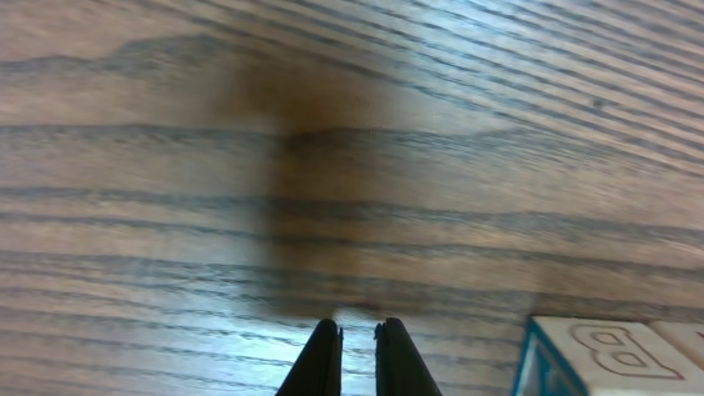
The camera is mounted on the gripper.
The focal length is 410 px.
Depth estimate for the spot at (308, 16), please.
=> Around 8.7 centimeters.
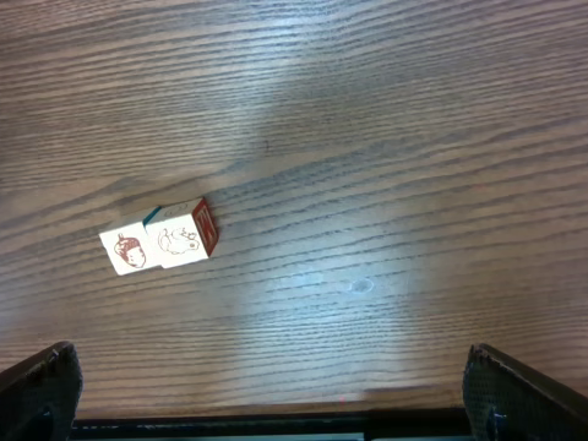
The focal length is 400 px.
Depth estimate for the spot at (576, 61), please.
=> Around 21.2 centimeters.
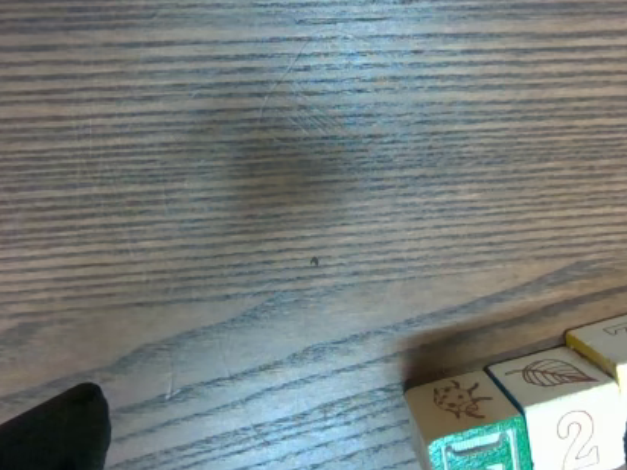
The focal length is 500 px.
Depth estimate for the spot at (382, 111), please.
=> Around 15.0 centimeters.
